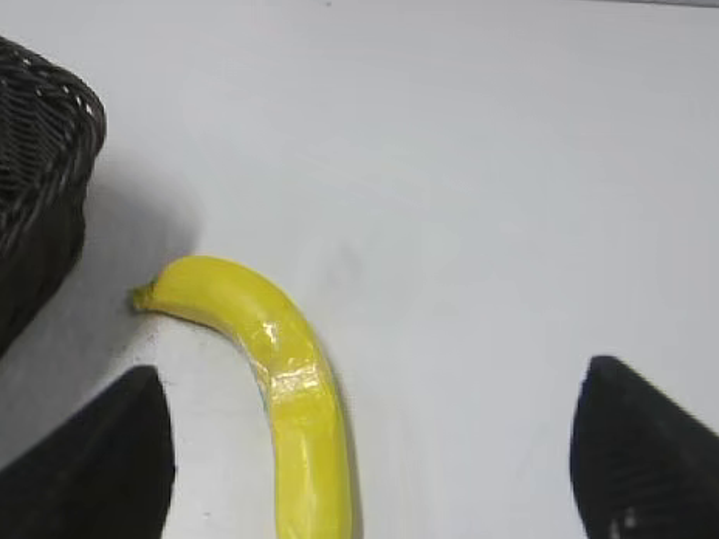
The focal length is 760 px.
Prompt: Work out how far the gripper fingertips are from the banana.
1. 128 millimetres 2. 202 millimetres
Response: 2. 202 millimetres

